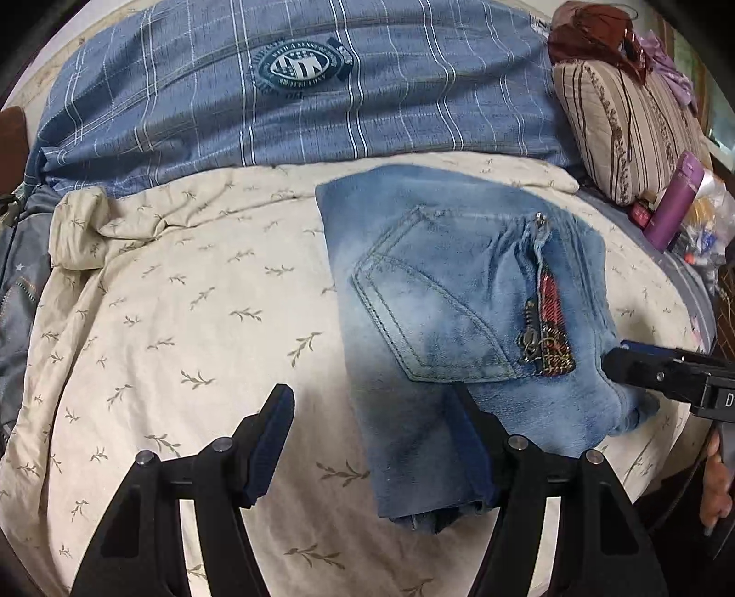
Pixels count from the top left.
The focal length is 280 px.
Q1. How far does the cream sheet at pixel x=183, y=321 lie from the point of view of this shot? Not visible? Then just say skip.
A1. 7.1 in.

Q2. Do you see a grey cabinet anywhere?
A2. No

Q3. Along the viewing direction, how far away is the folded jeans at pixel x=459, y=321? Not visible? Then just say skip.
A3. 4.8 in.

